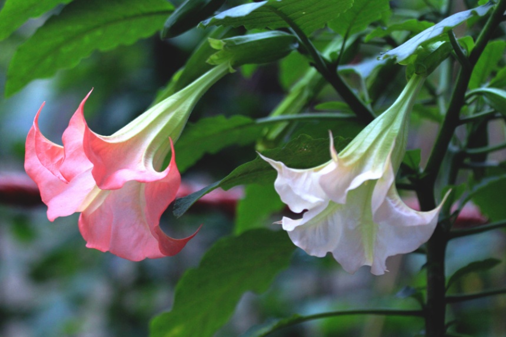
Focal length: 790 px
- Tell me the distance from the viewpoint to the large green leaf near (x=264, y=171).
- about 0.779 metres
